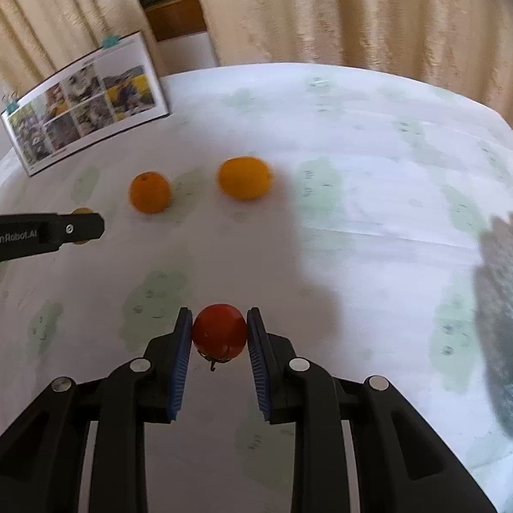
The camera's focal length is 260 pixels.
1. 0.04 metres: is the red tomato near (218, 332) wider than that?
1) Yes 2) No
2) No
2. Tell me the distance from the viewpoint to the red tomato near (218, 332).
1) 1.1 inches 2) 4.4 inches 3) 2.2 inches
2) 4.4 inches
